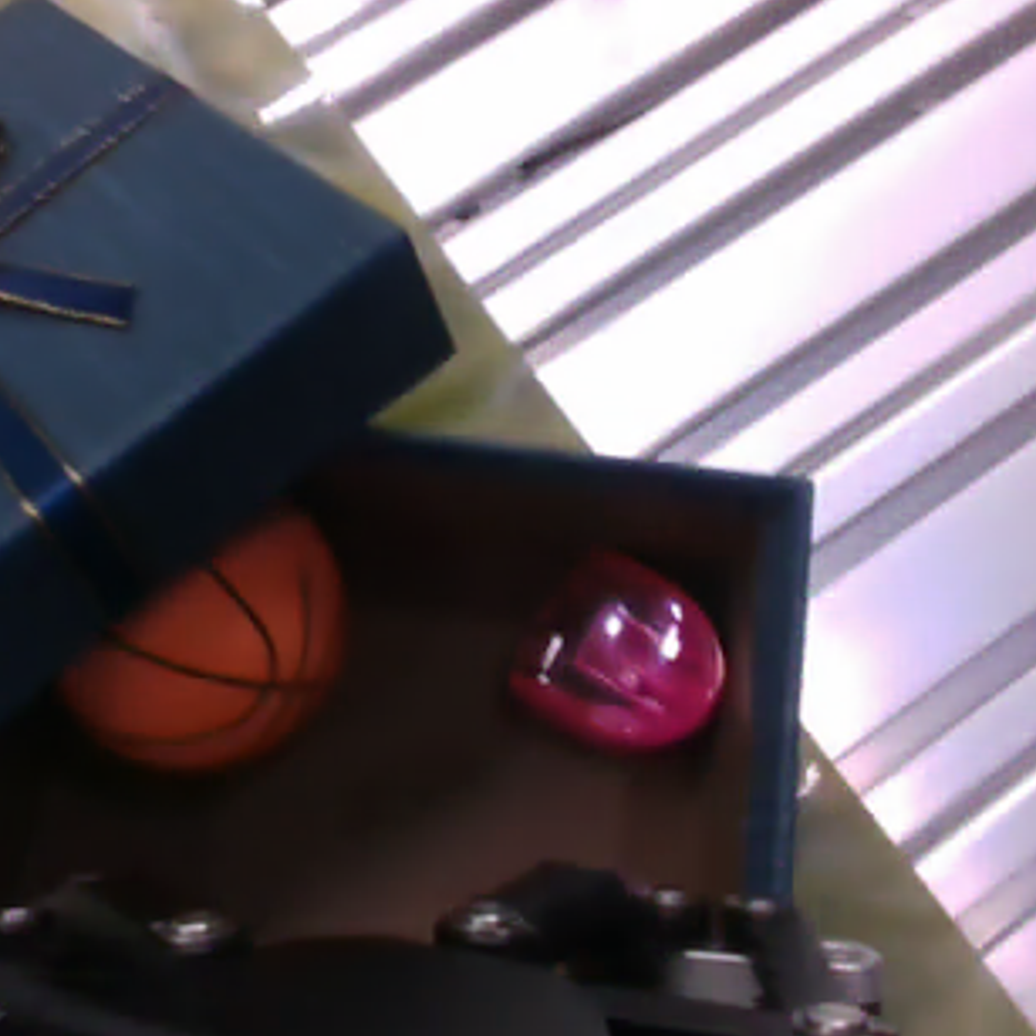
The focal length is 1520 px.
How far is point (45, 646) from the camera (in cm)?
25.6
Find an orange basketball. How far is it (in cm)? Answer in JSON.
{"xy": [200, 683], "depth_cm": 28.0}
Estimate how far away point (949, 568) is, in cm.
34.7
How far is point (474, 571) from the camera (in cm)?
34.0
